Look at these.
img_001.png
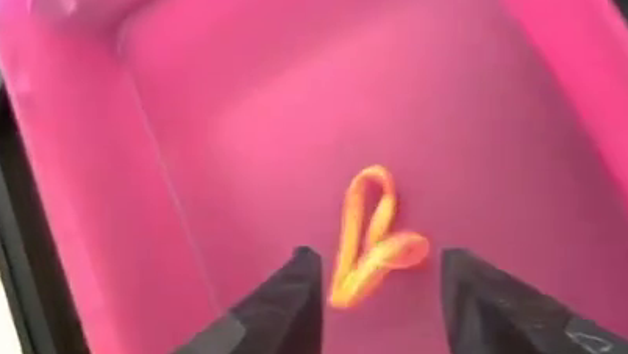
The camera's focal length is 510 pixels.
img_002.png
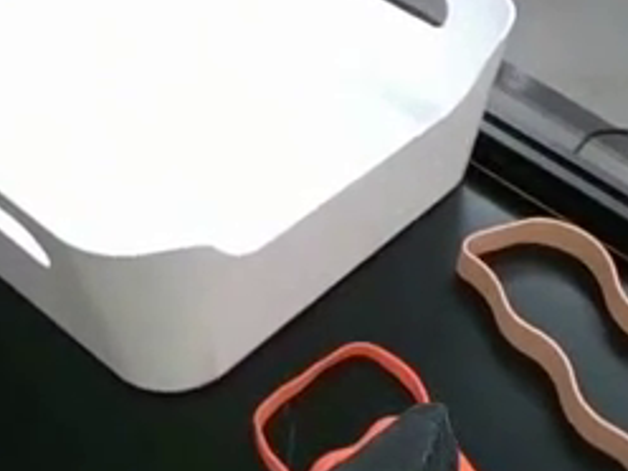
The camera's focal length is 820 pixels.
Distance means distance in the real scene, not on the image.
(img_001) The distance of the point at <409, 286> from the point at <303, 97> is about 92 millimeters.
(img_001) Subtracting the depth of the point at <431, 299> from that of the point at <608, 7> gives -71 millimeters.
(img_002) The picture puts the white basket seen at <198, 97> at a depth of 378 millimeters.
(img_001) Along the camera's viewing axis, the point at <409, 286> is 200 millimeters out.
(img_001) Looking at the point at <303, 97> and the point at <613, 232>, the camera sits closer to the point at <613, 232>.
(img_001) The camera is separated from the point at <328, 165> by 216 millimeters.
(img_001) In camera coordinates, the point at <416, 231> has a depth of 200 millimeters.
